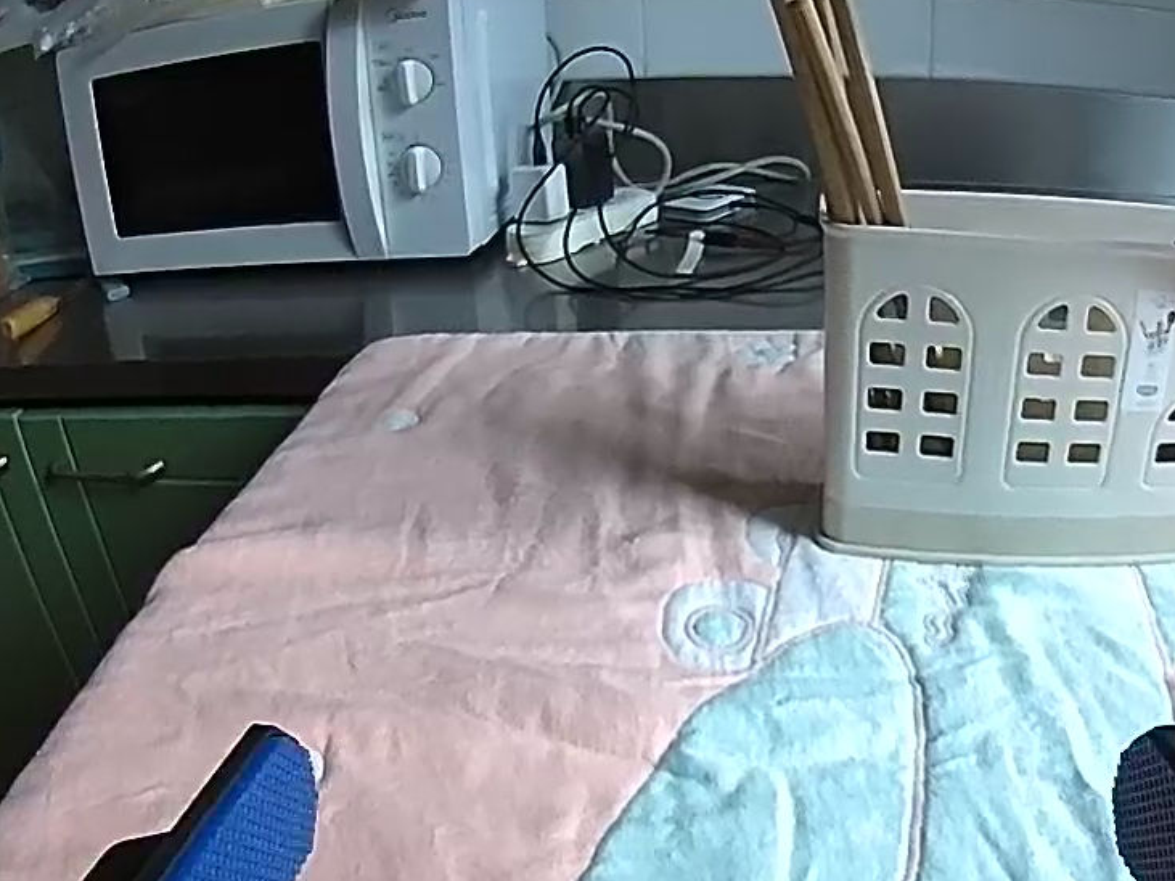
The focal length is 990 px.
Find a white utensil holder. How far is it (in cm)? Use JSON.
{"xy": [1023, 376], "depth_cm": 37.4}
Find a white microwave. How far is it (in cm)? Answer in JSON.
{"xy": [344, 129], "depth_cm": 76.1}
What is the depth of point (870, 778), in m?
0.309
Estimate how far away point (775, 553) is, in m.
0.425
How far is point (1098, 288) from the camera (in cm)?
35.3
